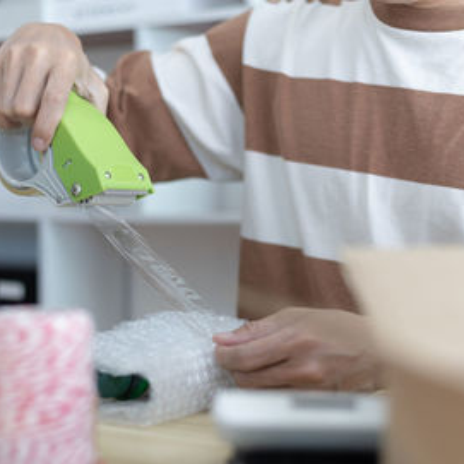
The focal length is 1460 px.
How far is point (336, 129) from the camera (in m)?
1.821
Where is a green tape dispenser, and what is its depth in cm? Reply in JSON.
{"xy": [72, 161], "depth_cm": 144.7}
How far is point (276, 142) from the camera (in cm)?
191.1
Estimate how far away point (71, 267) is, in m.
2.999
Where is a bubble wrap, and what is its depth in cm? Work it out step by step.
Pixel: (165, 363)
Edges: (101, 403), (242, 324)
Apparent size = √((242 - 101)² + (403 - 324)²) = 162 px
True size ≈ 14.7 cm
Distance = focal length × true size / apparent size = 1460 × 14.7 / 162 = 132.5 cm
